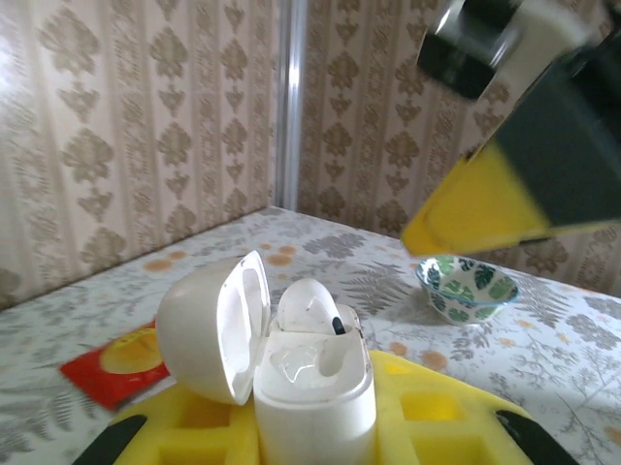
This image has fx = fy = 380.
Looking at this photo, would you say point (242, 107) is nearer to the camera than the open white charging case @ (315, 383)?
no
Distance of point (601, 431) from the lens? Roughly is fine.
approx. 333 millimetres
What's the z-distance of point (396, 289) from the camera? Roughly is fine.
approx. 544 millimetres
